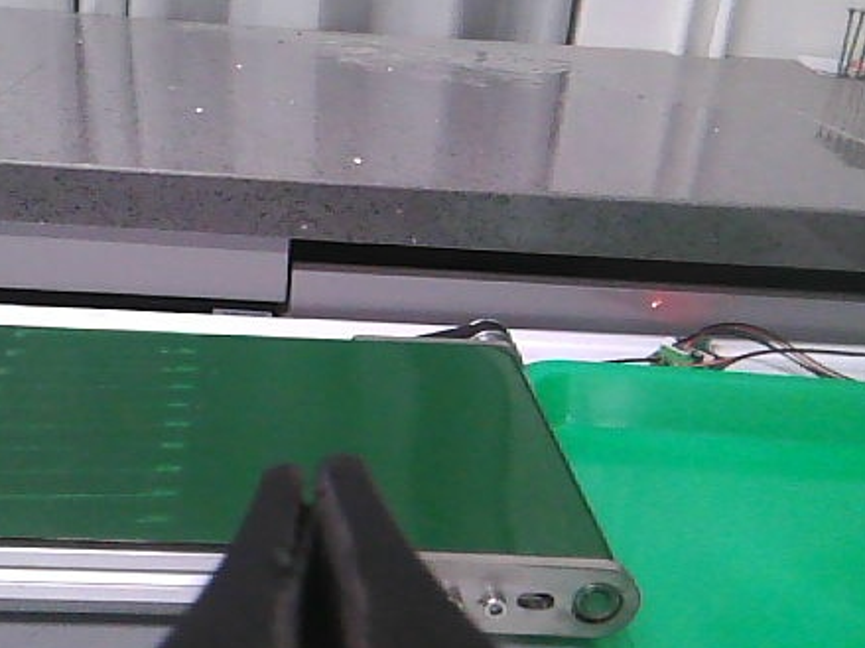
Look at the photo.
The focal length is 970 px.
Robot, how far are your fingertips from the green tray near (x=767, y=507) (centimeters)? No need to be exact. 42
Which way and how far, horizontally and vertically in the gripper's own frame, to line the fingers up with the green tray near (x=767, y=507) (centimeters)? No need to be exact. 22 right, 20 down
